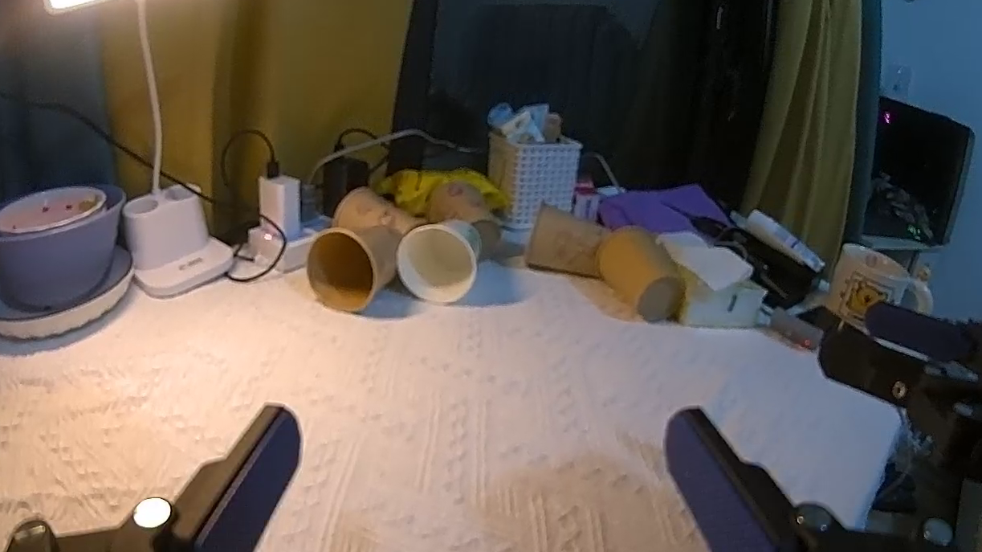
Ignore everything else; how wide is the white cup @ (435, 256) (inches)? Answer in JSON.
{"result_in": 2.8}
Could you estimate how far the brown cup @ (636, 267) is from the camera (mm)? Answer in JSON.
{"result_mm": 438}
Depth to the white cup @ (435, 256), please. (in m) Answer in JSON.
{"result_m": 0.435}
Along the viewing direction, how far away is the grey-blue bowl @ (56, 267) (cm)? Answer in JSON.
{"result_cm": 28.8}
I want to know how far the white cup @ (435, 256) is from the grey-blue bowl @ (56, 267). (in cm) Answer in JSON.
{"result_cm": 33.6}
